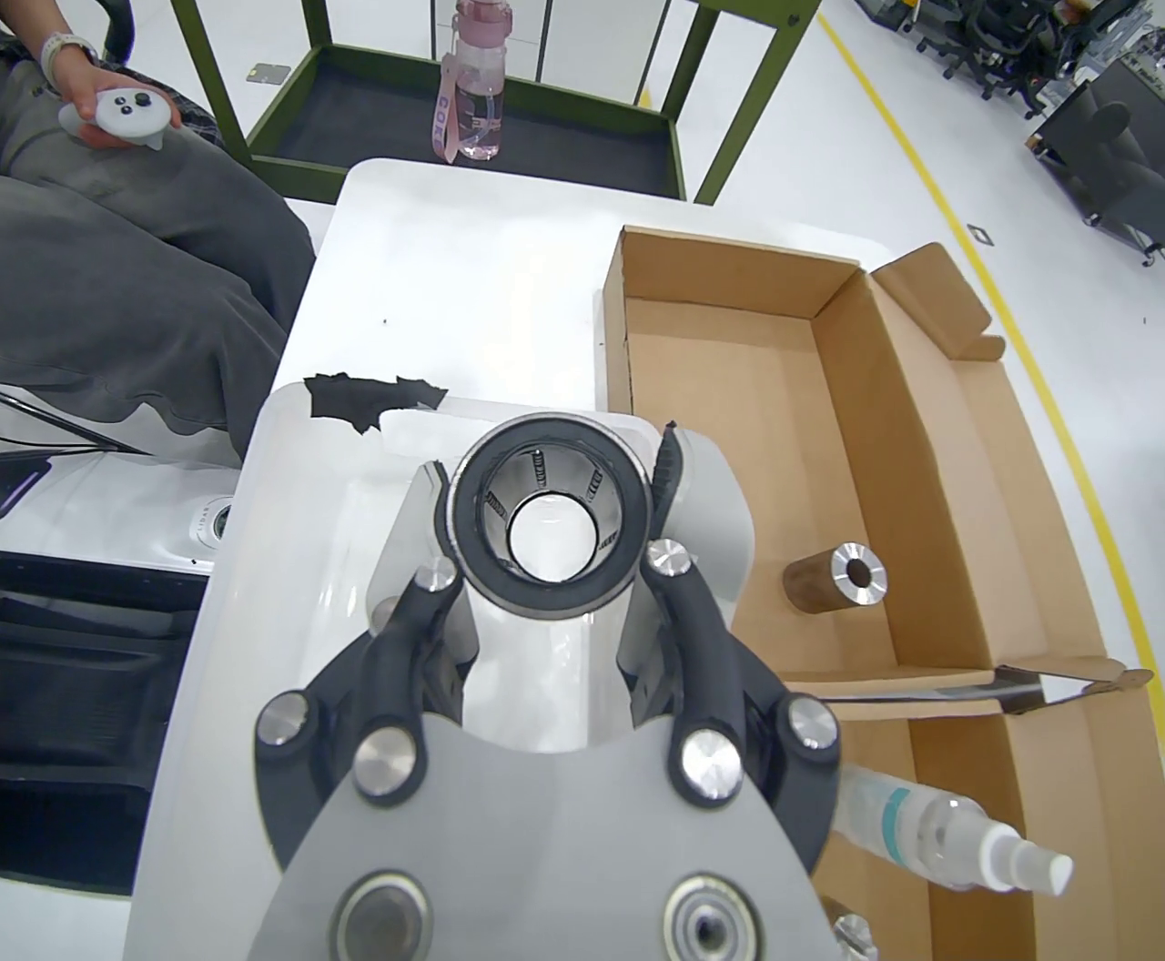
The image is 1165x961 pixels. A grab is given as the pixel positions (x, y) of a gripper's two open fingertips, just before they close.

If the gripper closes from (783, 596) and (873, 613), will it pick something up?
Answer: Yes

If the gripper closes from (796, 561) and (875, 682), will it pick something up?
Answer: No

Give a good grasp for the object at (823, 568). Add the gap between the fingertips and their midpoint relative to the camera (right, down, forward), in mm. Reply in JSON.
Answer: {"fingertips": [[809, 538], [845, 627]], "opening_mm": 61, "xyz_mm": [173, 82, 287]}

